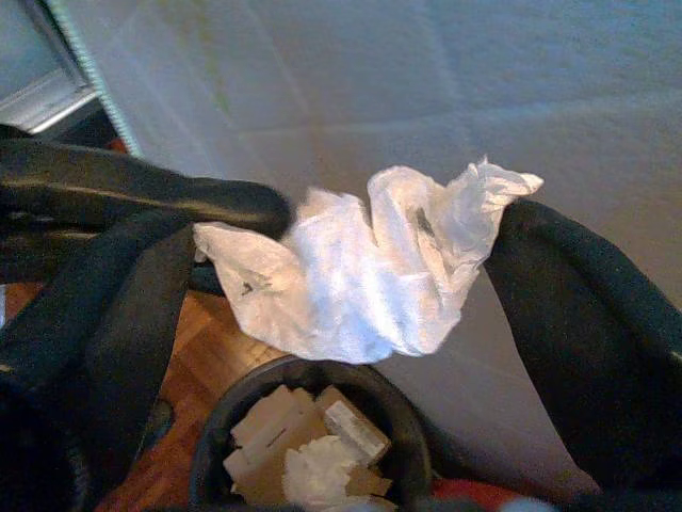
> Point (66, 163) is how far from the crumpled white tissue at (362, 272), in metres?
Going straight from the crumpled white tissue at (362, 272) to point (66, 163) covers 0.078 metres.
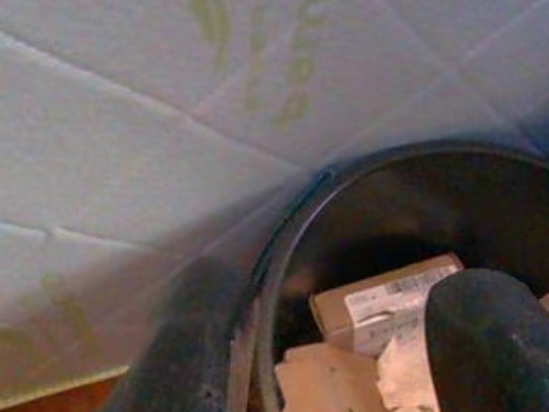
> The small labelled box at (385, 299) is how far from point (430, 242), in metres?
Going straight from point (430, 242) to the small labelled box at (385, 299) covers 0.059 metres.
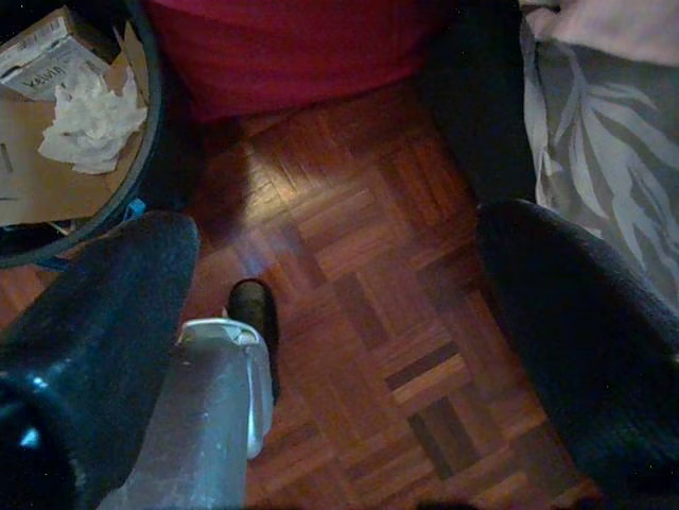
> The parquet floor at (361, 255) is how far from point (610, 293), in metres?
Going straight from point (610, 293) to the parquet floor at (361, 255) covers 0.578 metres.
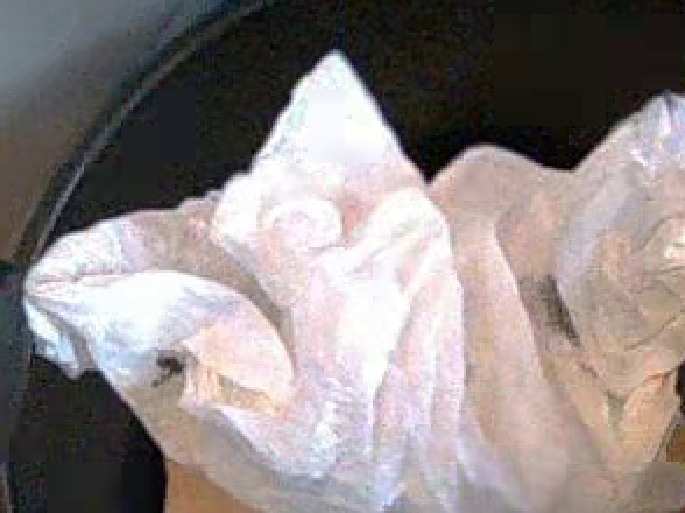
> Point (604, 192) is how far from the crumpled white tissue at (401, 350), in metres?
Going straight from the crumpled white tissue at (401, 350) to point (604, 192) covers 0.027 metres.
